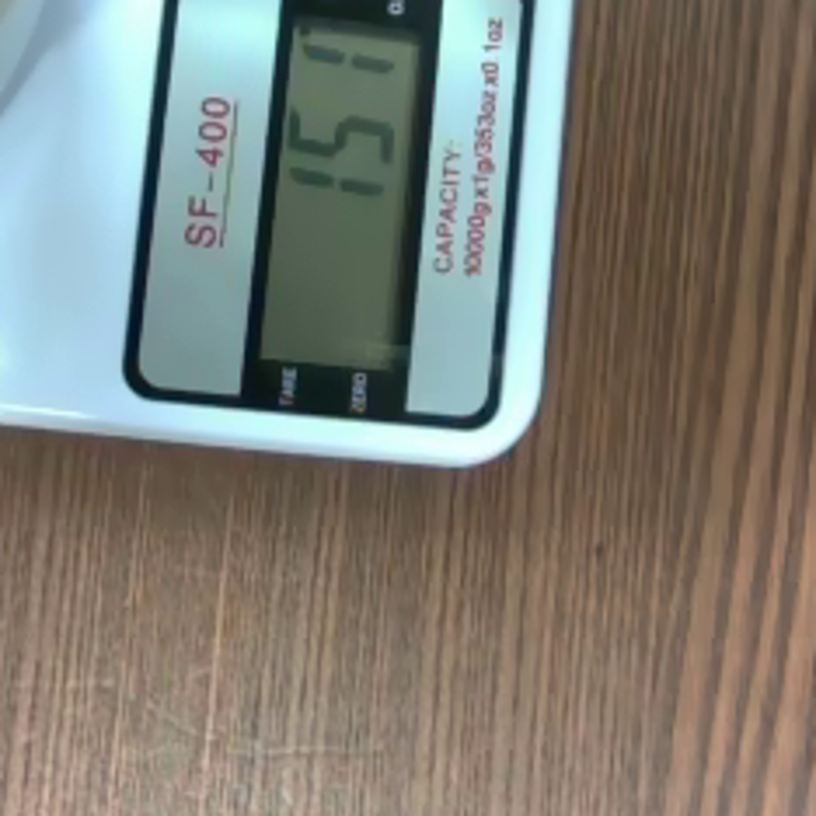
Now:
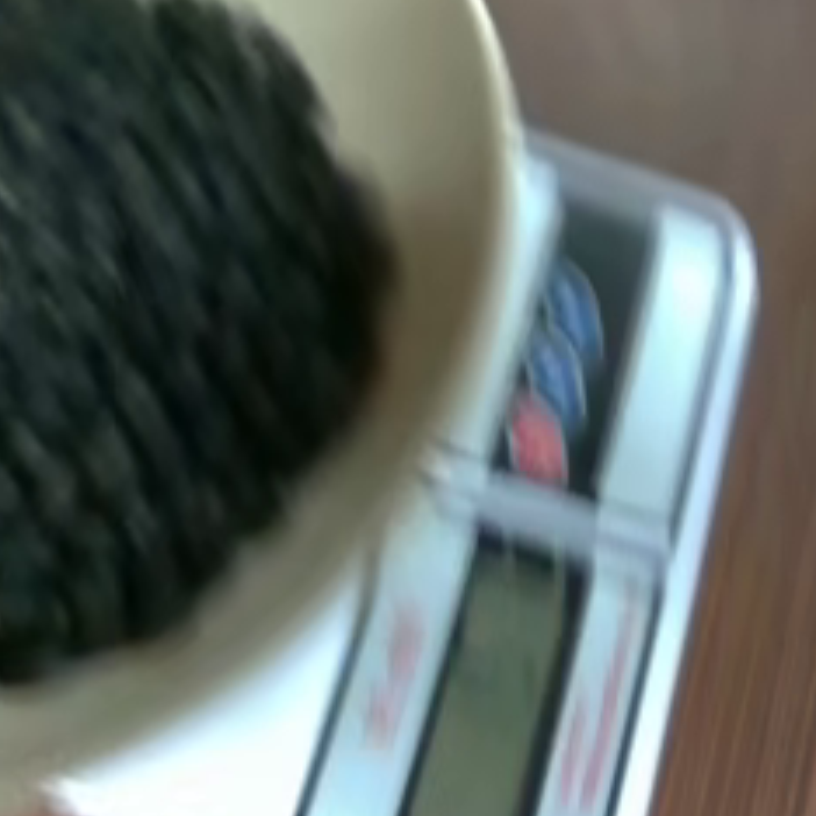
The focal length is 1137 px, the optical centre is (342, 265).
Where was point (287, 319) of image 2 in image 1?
out of view
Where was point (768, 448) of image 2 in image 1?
out of view
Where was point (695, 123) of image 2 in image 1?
out of view
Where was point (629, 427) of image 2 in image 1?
out of view
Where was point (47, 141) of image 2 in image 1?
out of view
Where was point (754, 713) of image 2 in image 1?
[674, 148]
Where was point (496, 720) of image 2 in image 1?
[351, 210]
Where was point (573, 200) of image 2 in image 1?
out of view
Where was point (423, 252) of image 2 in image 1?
out of view
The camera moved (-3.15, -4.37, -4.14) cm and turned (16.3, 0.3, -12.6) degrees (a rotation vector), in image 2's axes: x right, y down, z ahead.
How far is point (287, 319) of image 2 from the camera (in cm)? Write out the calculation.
Same point in image 1: out of view, so can't triangulate
Depth by eye ≈ 19.1 cm
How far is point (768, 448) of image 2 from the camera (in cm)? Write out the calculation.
Same point in image 1: out of view, so can't triangulate
Depth by eye ≈ 24.5 cm
